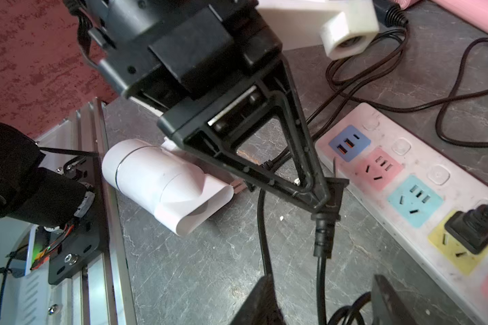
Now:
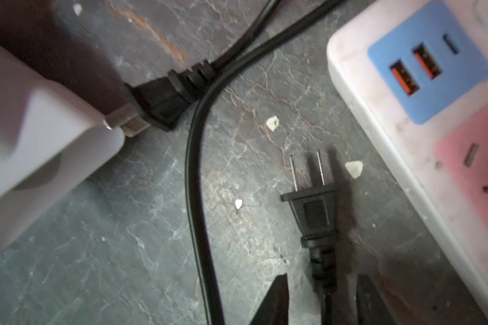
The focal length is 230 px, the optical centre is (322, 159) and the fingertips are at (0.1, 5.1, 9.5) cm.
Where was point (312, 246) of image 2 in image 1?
[319, 218]
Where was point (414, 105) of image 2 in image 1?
[346, 156]
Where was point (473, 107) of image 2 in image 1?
[366, 153]
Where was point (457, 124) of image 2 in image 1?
[361, 160]
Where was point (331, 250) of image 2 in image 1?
[332, 225]
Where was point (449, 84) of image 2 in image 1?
[357, 148]
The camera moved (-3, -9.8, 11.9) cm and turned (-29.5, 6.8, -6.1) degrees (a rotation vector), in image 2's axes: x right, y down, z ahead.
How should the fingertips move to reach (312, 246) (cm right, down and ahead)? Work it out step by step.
In image 1: (319, 218)
Lens distortion: small
With the camera's turn undone = (319, 218) rotated by (29.5, -6.8, 6.1) degrees = (291, 95)
Shift in y = 95 - 246 = -151 px
Pixels from centre = 95 - 159 = -64 px
Depth = (focal length * move down - pixels from centre * move ahead) / shift = (230 * (-9.8) - (-64) * 11.9) / (-151) = (-2254 - (-761.6)) / (-151) = -1492.4 / (-151) = 9.9 cm
Right of the camera ≈ -0.4 cm
Down from the camera ≈ 3.5 cm
Offset = (right, down, depth) - fingertips = (-0.4, 3.5, 9.9) - (0.1, 5.1, 9.5) = (-0.5, -1.6, 0.4) cm
Would closing now pinch that exact spot? maybe
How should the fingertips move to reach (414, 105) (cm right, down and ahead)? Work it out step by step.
In image 1: (346, 156)
Lens distortion: small
With the camera's turn undone = (346, 156) rotated by (29.5, -6.8, 6.1) degrees = (327, 27)
Shift in x = 327 - 414 = -87 px
Pixels from centre = 327 - 322 = 5 px
Depth = (focal length * move right - pixels from centre * move ahead) / shift = (230 * (-3) - 5 * 11.9) / (-87) = (-690 - 59.5) / (-87) = -749.5 / (-87) = 8.6 cm
Right of the camera = (x - centre x) * depth / focal length = (414 - 322) * 8.6 / 230 = 3.4 cm
Down from the camera = (y - centre y) * depth / focal length = (105 - 159) * 8.6 / 230 = -2.0 cm
Offset = (right, down, depth) - fingertips = (3.4, -2.0, 8.6) - (0.1, 5.1, 9.5) = (3.3, -7.1, -0.9) cm
Would closing now pinch that exact spot? no
